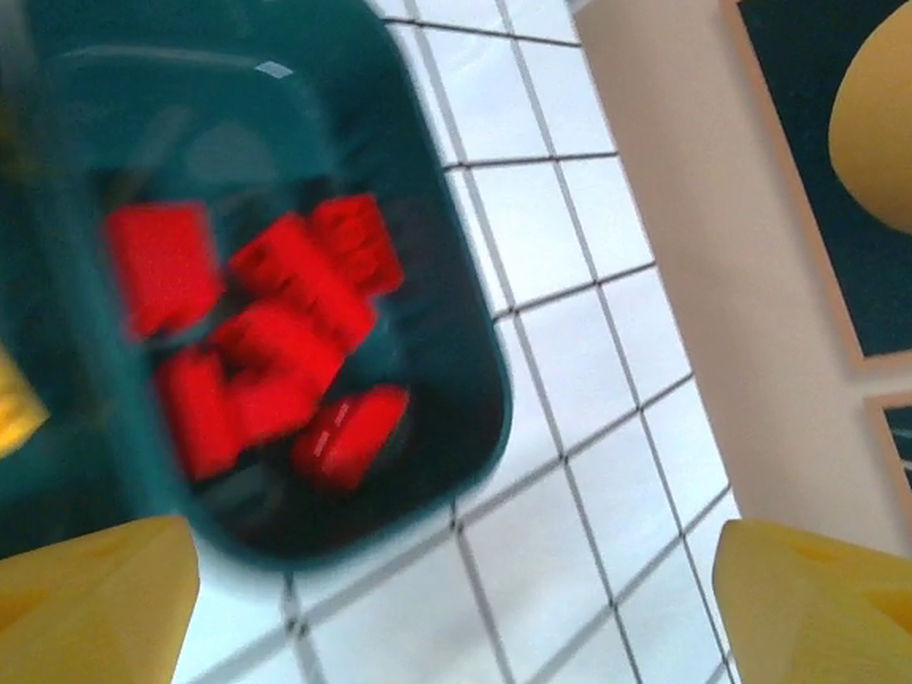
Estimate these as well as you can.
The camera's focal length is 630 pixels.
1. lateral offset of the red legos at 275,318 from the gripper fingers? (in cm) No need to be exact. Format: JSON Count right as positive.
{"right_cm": -7}
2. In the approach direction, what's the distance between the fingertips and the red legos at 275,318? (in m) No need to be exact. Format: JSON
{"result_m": 0.16}
